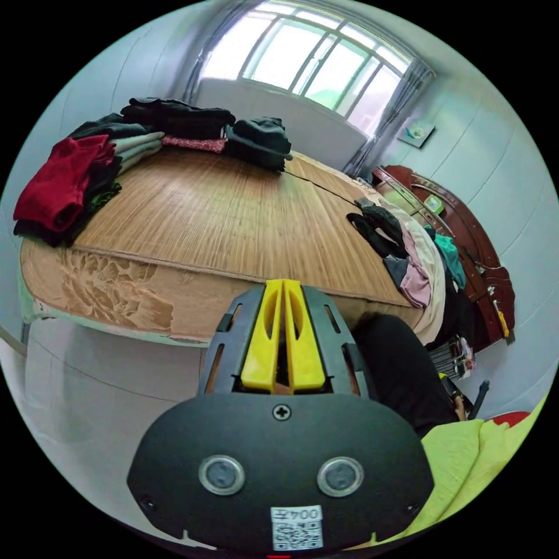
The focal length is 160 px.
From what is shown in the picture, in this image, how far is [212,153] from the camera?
0.55m

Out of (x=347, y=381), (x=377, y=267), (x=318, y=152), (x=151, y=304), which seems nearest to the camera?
(x=347, y=381)

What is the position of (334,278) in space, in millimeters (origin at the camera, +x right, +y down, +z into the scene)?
(116, -15, 359)

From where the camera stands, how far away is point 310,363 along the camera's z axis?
69 mm

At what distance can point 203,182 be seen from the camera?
0.39m

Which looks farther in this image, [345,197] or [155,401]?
[345,197]

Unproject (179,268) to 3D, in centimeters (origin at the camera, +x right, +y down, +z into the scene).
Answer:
(-16.4, -2.6, 23.0)

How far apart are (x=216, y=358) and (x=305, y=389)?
0.04m

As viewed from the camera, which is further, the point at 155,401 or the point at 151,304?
the point at 155,401

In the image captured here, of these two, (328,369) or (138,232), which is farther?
(138,232)

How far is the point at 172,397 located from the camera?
0.44 meters

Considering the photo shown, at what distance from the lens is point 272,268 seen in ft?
0.98

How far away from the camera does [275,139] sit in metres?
0.52

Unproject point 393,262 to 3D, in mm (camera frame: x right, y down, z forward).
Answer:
(413, -82, 530)

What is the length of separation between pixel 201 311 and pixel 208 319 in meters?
0.02

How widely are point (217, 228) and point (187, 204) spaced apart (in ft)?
0.36

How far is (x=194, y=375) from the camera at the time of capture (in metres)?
0.52

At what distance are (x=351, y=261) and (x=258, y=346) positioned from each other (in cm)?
42.1

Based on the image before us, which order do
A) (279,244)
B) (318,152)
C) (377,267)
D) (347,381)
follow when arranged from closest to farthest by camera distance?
(347,381), (279,244), (377,267), (318,152)

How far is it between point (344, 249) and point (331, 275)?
147 mm

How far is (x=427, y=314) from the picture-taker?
0.48 m

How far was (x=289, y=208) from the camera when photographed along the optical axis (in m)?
0.47

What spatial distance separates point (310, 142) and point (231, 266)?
225.8cm
